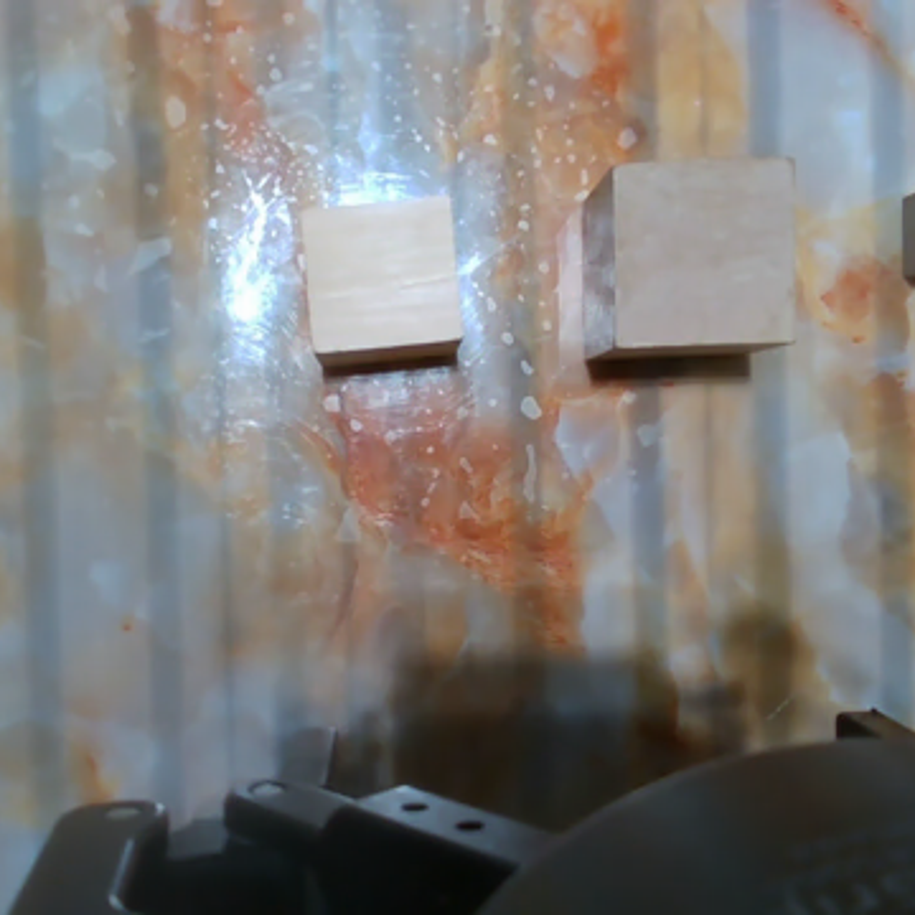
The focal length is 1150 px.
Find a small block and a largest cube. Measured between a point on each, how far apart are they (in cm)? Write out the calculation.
Small block: at (382, 263), depth ≈ 37.7 cm
Largest cube: at (687, 278), depth ≈ 36.5 cm
Difference across the image ≈ 9.7 cm
Depth difference = 37.7 - 36.5 = 1.2 cm
Total distance = sqrt(difference across the image^2 + depth difference^2) = sqrt(9.7^2 + 1.2^2) = 9.8 cm
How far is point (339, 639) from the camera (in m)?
0.429
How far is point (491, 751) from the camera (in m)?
0.429
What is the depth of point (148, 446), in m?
0.427
